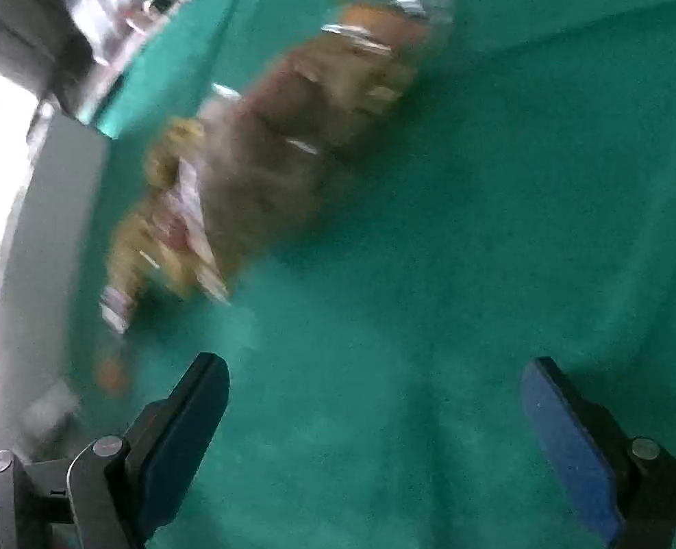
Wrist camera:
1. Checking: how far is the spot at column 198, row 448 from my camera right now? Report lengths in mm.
92 millimetres
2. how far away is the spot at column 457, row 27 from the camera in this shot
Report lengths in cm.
17.1 centimetres
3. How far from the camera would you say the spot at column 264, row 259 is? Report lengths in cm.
20.9 centimetres
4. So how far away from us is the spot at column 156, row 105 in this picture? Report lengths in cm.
40.8 centimetres
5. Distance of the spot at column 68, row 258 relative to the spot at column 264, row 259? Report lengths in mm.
360 millimetres
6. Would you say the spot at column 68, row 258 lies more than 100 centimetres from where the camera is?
Nope
